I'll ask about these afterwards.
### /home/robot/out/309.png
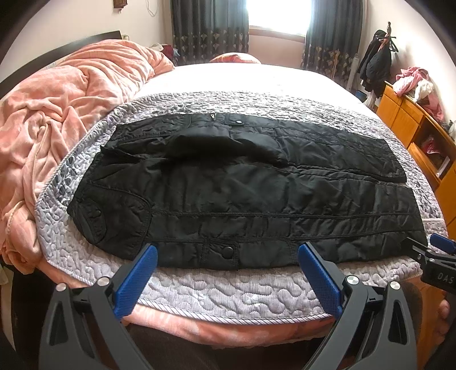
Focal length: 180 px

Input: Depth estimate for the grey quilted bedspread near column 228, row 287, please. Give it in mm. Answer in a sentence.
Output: The distance between the lens and the grey quilted bedspread near column 228, row 287 is 218mm.
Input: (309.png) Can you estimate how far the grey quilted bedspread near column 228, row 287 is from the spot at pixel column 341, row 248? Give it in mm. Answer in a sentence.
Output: A string stretched from the spot at pixel column 341, row 248 to the grey quilted bedspread near column 228, row 287 would measure 188mm.
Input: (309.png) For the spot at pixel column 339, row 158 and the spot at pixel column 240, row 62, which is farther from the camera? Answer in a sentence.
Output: Checking the spot at pixel column 339, row 158 against the spot at pixel column 240, row 62, the farther from the camera turns out to be the spot at pixel column 240, row 62.
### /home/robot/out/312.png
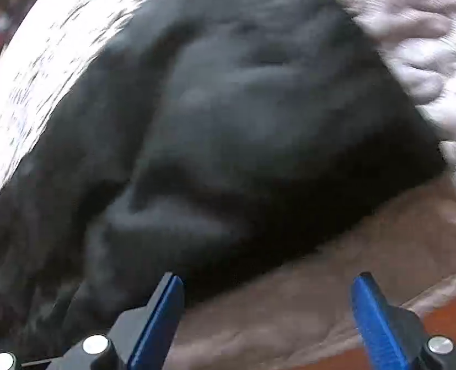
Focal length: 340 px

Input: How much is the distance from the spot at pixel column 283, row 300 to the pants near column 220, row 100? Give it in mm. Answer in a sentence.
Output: The actual distance between the spot at pixel column 283, row 300 and the pants near column 220, row 100 is close to 90mm.
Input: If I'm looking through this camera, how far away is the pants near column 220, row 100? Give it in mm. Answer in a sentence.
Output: Measured from the camera, the pants near column 220, row 100 are 148mm away.
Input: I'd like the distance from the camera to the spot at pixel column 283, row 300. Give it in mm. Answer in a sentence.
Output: The camera sees the spot at pixel column 283, row 300 at a depth of 128mm.
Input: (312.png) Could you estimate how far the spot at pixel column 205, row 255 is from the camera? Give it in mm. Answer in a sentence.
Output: The spot at pixel column 205, row 255 is at a depth of 145mm.
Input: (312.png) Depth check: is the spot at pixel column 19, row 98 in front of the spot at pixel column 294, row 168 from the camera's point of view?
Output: no
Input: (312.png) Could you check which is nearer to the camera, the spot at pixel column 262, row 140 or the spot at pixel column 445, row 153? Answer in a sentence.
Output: Between the spot at pixel column 262, row 140 and the spot at pixel column 445, row 153, the one that comes first in depth is the spot at pixel column 445, row 153.
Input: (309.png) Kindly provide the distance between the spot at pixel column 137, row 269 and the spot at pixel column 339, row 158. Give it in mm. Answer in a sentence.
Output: The distance from the spot at pixel column 137, row 269 to the spot at pixel column 339, row 158 is 434mm.
